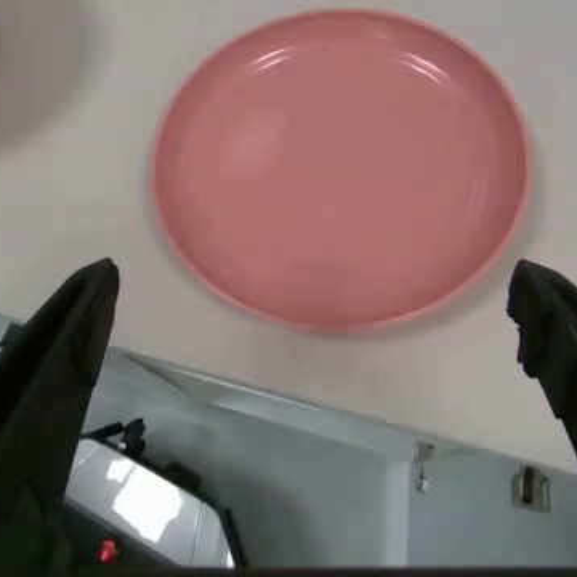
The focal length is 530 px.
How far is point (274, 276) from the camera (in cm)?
24.0
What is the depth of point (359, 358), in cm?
22.3
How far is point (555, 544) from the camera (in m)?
0.27
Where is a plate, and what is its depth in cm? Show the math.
Location: (342, 161)
Edges: (154, 169), (529, 169)
Apparent size = 529 − 154 = 375 px
Real size ≈ 16.8 cm
Depth = focal length × real size / apparent size = 530 × 16.8 / 375 = 23.7 cm
